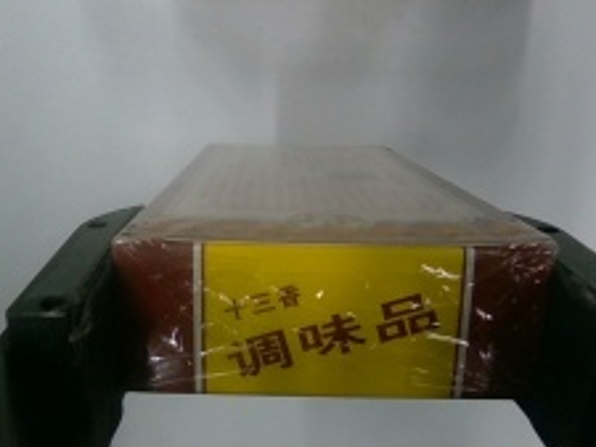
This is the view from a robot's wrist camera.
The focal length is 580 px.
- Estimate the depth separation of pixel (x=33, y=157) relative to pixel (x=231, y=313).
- 18.5cm
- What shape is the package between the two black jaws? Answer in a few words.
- A rectangular box
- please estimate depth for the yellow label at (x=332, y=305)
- 7.9cm
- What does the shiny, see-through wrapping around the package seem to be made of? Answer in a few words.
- Clear plastic film
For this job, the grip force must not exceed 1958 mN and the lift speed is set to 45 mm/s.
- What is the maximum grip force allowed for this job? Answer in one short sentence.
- The maximum grip force is 1958 mN.
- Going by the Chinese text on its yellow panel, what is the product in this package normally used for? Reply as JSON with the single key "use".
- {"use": "seasoning food"}
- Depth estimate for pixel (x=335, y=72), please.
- 27.0cm
